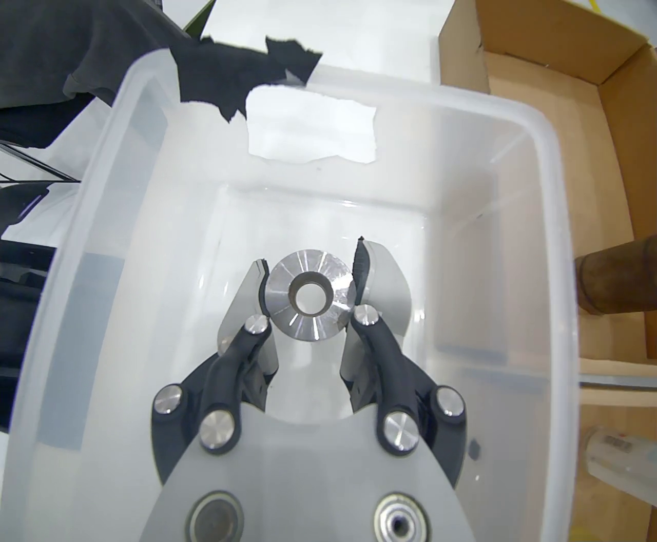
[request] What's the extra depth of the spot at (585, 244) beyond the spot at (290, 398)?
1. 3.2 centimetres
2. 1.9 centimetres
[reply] 1
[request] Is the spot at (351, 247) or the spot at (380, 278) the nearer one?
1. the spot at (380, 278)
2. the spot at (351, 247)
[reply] 1
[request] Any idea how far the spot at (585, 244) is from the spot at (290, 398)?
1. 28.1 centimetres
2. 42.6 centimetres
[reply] 1
